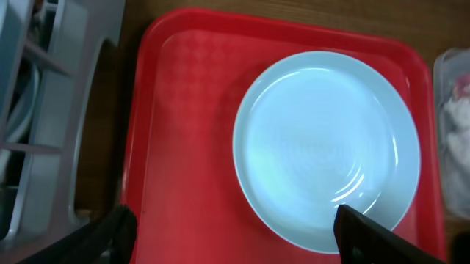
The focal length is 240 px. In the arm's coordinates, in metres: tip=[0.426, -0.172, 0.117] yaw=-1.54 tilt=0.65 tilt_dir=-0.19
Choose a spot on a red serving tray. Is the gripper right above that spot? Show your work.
Red serving tray: pixel (209, 50)
Going straight down, the gripper lands at: (211, 193)
Offset right in the picture: about -0.006 m
Offset up in the picture: about 0.138 m
Picture right, in the arm's axes = (cos(yaw), sin(yaw)) = (cos(-1.54), sin(-1.54)) = (0.031, -1.000)
Picture up, in the arm's axes = (-sin(yaw), cos(yaw)) = (1.000, 0.031)
Move = offset right * picture right + offset up * picture up = -0.006 * (0.031, -1.000) + 0.138 * (1.000, 0.031) = (0.138, 0.010) m
Target = tip + move = (0.426, -0.172) + (0.138, 0.010) = (0.564, -0.162) m
Length of the move = sqrt(0.138^2 + 0.010^2) = 0.138 m
Lined up (within 0.02 m)? 0.138 >= 0.02, so no
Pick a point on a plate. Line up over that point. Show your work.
Plate: pixel (327, 145)
Going straight down, the gripper lands at: (211, 193)
Offset right in the picture: about 0.116 m
Offset up in the picture: about 0.047 m
Picture right, in the arm's axes = (cos(yaw), sin(yaw)) = (cos(-1.54), sin(-1.54)) = (0.031, -1.000)
Picture up, in the arm's axes = (-sin(yaw), cos(yaw)) = (1.000, 0.031)
Move = offset right * picture right + offset up * picture up = 0.116 * (0.031, -1.000) + 0.047 * (1.000, 0.031) = (0.051, -0.115) m
Target = tip + move = (0.426, -0.172) + (0.051, -0.115) = (0.477, -0.287) m
Length of the move = sqrt(0.051^2 + (-0.115)^2) = 0.126 m
Lined up already (within 0.02 m)? 0.126 >= 0.02, so no
